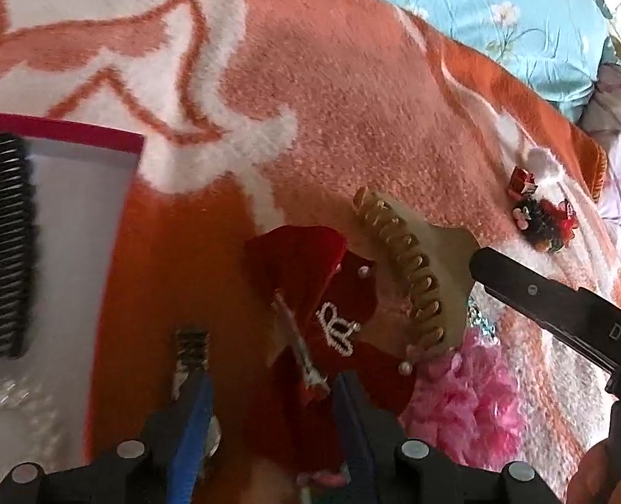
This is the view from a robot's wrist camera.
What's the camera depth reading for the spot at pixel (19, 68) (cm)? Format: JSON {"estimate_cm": 18.4}
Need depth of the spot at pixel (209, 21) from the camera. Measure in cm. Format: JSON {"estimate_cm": 28.9}
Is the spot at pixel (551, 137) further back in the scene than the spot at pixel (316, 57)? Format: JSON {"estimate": true}
